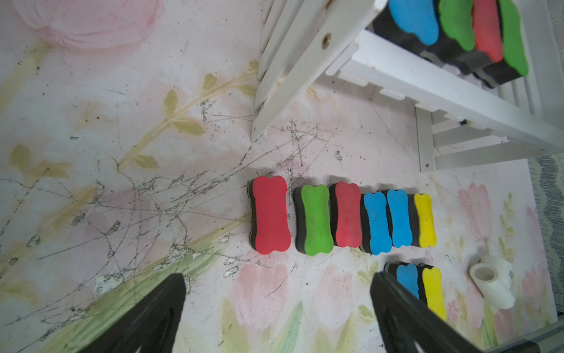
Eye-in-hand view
Am I, at my fingertips, closer than 11 inches to the erasers at 314,220?
Answer:
yes
